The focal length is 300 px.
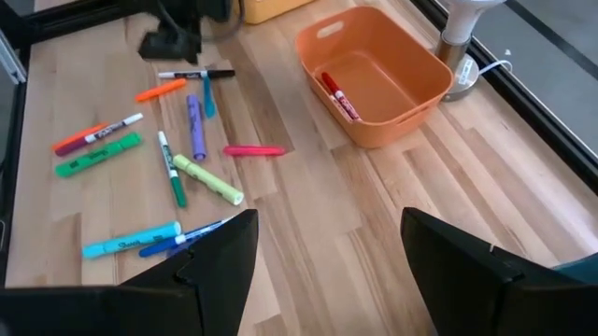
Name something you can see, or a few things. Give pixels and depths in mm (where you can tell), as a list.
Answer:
- red marker (338,95)
- orange bin (411,71): 440 mm

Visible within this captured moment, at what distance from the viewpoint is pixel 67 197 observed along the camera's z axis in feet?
1.398

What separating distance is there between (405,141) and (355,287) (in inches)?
8.23

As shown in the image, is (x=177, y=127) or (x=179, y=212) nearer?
(x=179, y=212)

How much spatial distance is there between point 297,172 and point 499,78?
1.087ft

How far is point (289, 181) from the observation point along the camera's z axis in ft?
1.346

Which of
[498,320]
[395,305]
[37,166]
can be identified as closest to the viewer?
[498,320]

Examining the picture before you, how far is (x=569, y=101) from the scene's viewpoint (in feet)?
4.728

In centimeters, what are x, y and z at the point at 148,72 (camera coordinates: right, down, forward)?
(-28.0, -17.1, 53.8)

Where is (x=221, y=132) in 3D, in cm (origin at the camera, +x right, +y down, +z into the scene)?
(-12.6, -5.5, 46.0)

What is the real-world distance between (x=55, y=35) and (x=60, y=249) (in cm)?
47.3

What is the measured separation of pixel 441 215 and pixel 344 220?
0.119 meters

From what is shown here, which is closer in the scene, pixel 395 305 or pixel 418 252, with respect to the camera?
pixel 418 252

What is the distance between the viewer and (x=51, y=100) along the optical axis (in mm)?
524

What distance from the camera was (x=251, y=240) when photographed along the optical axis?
3.75 inches

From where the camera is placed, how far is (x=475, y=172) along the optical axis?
39.6cm

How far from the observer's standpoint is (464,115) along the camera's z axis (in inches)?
17.33

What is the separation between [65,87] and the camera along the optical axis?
53.7 centimetres
